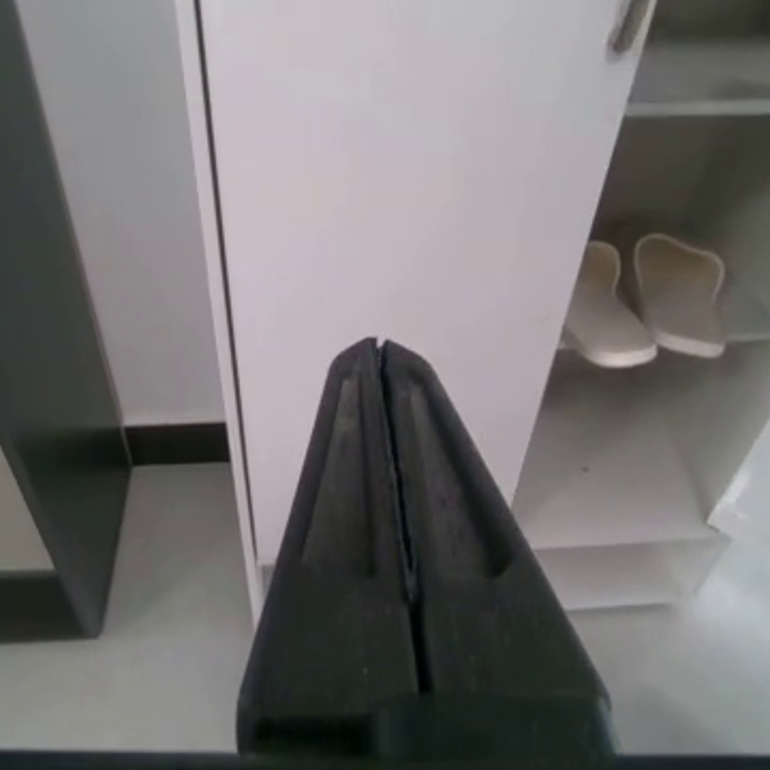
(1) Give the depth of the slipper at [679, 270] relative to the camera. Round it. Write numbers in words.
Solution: Sixty-five centimetres
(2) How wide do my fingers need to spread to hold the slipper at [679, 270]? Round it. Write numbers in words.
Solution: Eight centimetres
